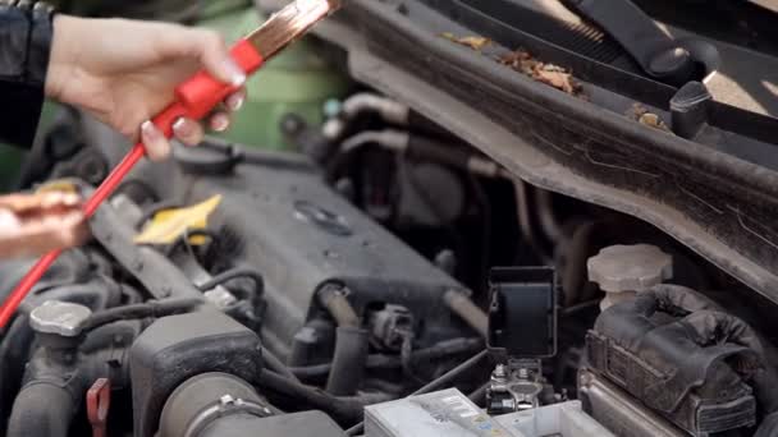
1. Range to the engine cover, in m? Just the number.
1.75
